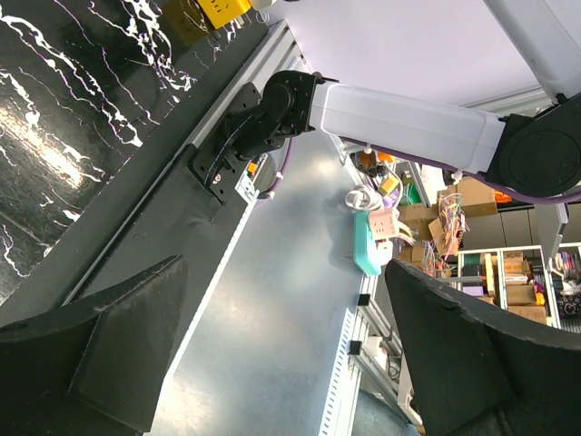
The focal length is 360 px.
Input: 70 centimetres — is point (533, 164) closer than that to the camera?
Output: Yep
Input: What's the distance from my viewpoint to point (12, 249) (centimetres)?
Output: 26.9
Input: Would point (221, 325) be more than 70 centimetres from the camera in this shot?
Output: Nope
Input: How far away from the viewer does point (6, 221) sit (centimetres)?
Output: 26.9
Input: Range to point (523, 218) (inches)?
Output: 170.9
